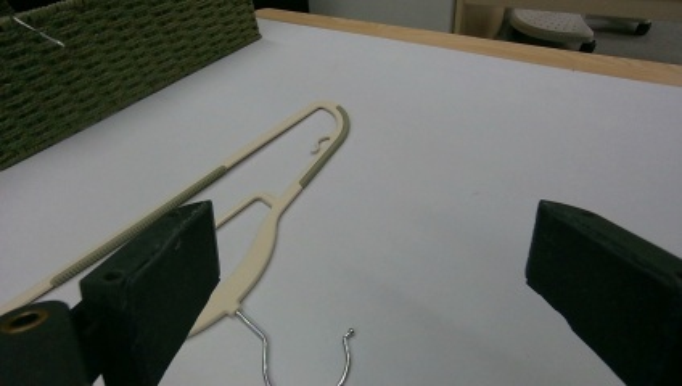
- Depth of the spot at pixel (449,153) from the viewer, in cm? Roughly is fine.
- It's roughly 29 cm from the lens.
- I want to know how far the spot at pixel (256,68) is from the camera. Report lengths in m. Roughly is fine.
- The depth is 0.46 m.
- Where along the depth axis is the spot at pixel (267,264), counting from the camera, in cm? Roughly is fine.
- Somewhere near 23 cm.
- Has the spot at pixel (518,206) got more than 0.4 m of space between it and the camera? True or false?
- False.
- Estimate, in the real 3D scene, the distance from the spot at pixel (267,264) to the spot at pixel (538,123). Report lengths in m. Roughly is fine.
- About 0.26 m, straight-line.
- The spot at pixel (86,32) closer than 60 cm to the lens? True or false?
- True.
